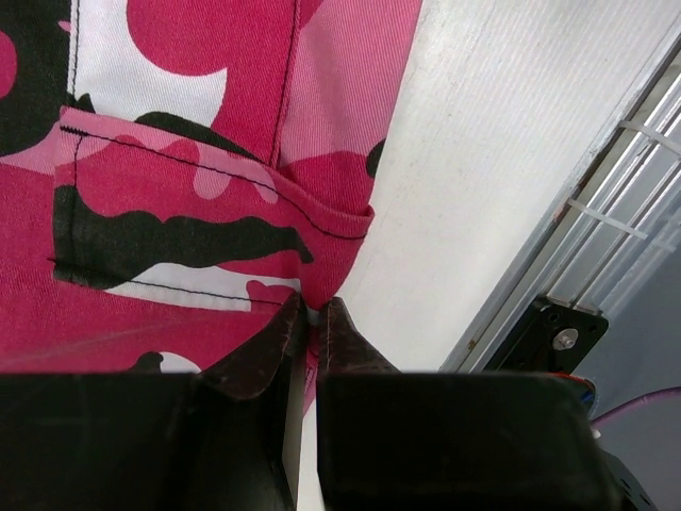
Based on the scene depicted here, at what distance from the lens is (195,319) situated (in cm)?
16.0

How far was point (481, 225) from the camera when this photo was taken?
242 mm

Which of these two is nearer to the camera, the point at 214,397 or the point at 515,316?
the point at 214,397

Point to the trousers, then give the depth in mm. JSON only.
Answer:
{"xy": [213, 181], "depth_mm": 142}

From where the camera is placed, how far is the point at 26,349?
0.159 m

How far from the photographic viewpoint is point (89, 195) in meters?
0.136

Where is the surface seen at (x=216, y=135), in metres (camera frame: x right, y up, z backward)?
(-0.039, 0.041, -0.139)

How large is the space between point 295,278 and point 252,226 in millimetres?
25

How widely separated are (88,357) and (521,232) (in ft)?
0.767

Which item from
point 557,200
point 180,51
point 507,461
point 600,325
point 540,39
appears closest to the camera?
point 507,461

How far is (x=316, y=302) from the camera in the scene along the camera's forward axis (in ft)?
0.483

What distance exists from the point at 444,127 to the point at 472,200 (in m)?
0.047

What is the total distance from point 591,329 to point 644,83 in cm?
17.0

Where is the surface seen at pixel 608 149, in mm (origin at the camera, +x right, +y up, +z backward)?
(161, 64, -241)

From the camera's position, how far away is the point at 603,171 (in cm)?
24.9

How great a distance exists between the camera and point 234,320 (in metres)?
0.163

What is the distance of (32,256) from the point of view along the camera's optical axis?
0.145 meters

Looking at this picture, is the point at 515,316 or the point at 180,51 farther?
the point at 515,316
